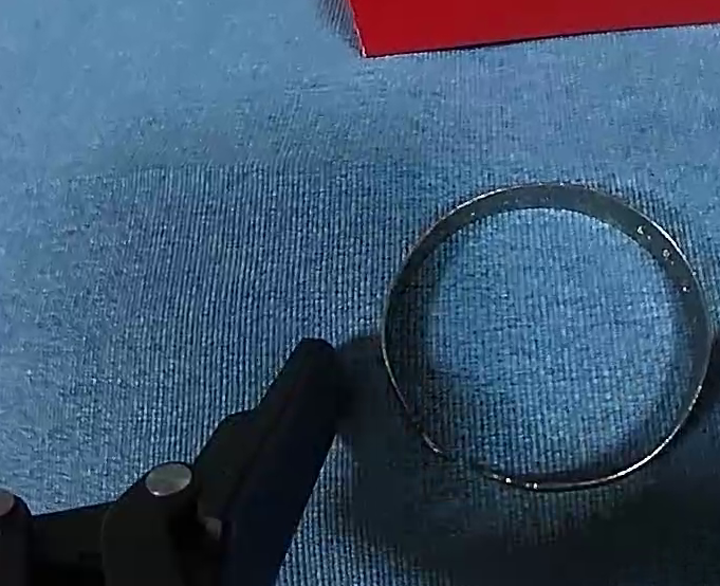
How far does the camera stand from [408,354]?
0.424ft

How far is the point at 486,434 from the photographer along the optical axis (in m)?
0.120

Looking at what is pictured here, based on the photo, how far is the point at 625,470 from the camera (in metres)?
0.108

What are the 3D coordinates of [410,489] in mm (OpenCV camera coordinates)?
(8, 37, 120)

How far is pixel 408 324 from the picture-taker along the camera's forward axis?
132 millimetres

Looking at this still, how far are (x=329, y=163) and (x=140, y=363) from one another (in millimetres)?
65

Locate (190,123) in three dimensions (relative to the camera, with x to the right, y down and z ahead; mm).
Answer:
(-47, -43, 167)

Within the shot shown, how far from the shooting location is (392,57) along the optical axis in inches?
6.32

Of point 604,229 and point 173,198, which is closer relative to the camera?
point 604,229

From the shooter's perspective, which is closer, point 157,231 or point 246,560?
point 246,560

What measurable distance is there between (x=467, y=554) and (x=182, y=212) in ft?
0.331

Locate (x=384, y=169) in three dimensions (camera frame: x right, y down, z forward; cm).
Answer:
(0.5, -2.8, 14.7)

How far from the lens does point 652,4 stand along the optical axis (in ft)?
0.454

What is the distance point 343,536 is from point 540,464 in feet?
0.133

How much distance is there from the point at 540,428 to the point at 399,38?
10.1cm

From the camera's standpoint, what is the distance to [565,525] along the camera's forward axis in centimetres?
11.1

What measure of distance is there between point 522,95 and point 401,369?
7.2 cm

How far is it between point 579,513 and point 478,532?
19 millimetres

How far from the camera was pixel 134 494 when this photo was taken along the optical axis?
0.083 meters

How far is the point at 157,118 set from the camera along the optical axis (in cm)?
17.2

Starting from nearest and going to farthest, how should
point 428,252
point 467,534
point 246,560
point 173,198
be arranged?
point 246,560 < point 467,534 < point 428,252 < point 173,198

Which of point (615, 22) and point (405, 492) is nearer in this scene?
point (405, 492)

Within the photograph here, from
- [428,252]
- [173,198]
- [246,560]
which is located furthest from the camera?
[173,198]
